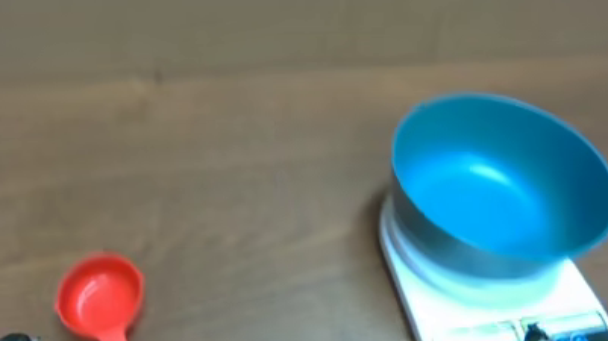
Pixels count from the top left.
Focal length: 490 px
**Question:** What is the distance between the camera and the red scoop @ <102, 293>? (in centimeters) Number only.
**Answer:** 37.9

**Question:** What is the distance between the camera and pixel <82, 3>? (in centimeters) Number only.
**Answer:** 52.2

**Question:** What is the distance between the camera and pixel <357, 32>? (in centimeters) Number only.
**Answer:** 61.0

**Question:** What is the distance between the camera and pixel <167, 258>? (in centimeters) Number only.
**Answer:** 42.1

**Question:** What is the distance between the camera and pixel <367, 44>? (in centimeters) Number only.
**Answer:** 62.5

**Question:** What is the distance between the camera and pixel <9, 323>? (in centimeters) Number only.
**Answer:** 36.9

